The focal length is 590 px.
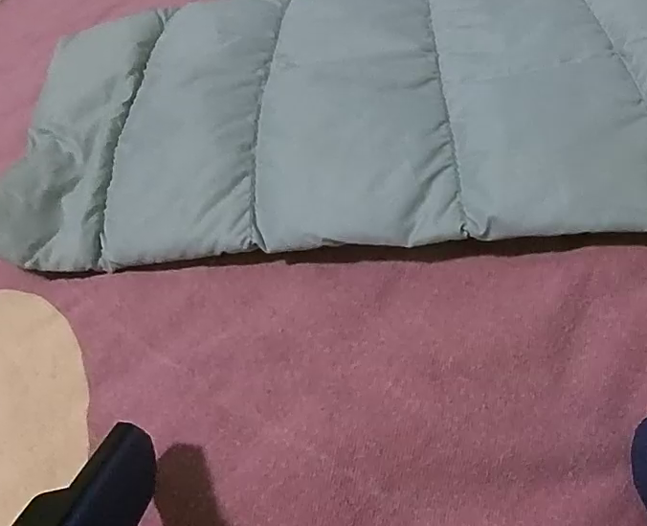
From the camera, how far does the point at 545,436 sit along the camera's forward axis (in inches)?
3.93

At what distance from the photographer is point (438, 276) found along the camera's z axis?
0.419 feet

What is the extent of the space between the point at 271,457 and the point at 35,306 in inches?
3.72

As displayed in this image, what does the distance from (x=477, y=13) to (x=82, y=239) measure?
13.9cm

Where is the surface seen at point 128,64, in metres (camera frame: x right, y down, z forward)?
(-0.072, -0.071, 0.199)

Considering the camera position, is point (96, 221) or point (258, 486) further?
point (96, 221)

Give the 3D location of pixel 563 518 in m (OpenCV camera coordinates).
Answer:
(0.041, 0.045, 0.090)

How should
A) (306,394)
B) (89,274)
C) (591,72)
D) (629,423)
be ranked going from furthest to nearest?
(89,274)
(591,72)
(306,394)
(629,423)

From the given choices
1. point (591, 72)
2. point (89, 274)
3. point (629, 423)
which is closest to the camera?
point (629, 423)

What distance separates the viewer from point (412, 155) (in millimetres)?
140

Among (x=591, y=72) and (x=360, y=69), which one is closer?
(x=591, y=72)

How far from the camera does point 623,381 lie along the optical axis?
0.10 meters

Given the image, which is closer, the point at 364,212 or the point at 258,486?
the point at 258,486

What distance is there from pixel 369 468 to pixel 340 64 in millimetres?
118

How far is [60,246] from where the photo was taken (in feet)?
0.54

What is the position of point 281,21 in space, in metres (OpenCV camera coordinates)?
(-0.016, -0.084, 0.196)

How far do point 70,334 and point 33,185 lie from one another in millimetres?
57

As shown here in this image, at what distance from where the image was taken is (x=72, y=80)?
0.20 meters

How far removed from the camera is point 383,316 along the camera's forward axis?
12.6 centimetres

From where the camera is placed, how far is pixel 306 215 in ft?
0.46

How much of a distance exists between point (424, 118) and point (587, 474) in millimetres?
95

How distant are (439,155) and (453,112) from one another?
0.02 m

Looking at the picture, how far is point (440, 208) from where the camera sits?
12.9cm
